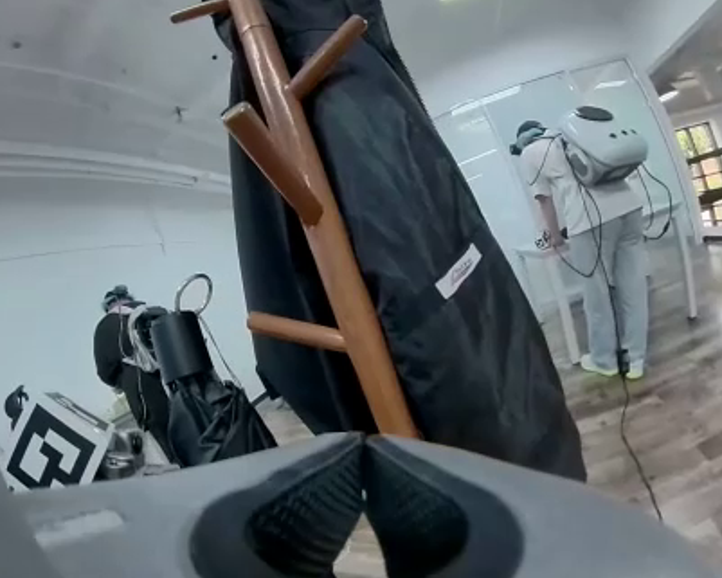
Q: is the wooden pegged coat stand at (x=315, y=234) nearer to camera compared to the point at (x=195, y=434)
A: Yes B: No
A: B
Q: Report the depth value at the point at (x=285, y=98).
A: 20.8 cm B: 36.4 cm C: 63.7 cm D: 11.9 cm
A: A
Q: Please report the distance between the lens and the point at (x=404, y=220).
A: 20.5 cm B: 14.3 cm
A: A
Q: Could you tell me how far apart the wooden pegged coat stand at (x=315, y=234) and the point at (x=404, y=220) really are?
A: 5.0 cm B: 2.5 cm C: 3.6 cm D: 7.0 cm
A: D
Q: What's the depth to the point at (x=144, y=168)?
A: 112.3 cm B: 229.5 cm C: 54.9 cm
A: B
